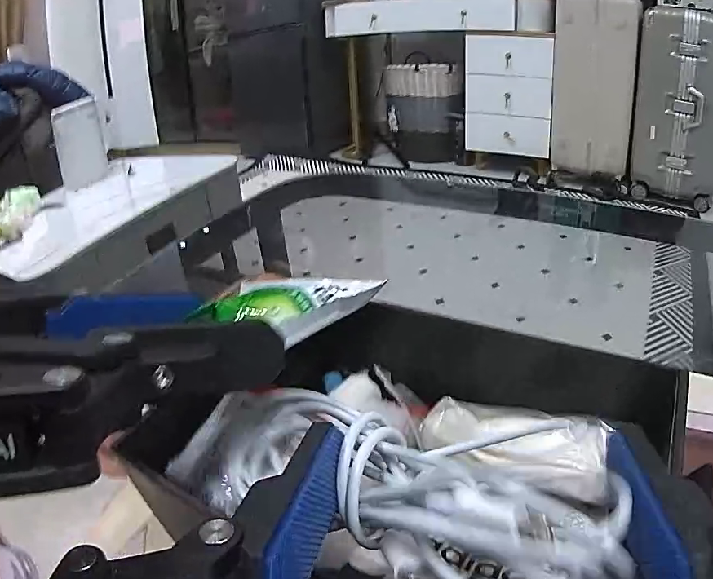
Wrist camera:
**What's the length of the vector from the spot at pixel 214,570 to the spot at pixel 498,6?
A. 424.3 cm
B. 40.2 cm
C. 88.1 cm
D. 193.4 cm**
D. 193.4 cm

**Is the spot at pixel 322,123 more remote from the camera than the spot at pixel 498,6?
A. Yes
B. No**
A. Yes

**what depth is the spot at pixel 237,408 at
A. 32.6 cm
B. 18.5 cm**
B. 18.5 cm

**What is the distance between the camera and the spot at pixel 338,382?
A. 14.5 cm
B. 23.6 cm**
B. 23.6 cm

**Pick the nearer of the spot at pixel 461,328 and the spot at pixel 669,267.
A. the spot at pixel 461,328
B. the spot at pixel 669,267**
A. the spot at pixel 461,328

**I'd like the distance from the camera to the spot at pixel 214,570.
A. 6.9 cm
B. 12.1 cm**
A. 6.9 cm

